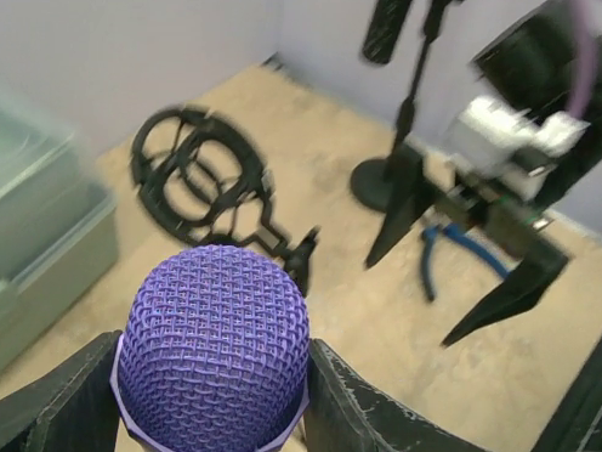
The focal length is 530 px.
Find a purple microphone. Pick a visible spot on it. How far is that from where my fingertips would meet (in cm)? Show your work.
Where the fingertips would meet: pixel (214, 344), depth ≈ 14.8 cm
Purple microphone: pixel (210, 394), depth ≈ 11.2 cm
Forward = object depth - fingertip depth = 11.2 - 14.8 = -3.6 cm
Right of the fingertips ≈ 0.1 cm
Down from the fingertips ≈ 0.5 cm
Total distance = sqrt(forward^2 + right^2 + down^2) = sqrt((-3.6)^2 + 0.1^2 + 0.5^2) = 3.6 cm
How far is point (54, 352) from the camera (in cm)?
61.2
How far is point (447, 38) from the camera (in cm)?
76.6
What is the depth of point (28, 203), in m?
0.527
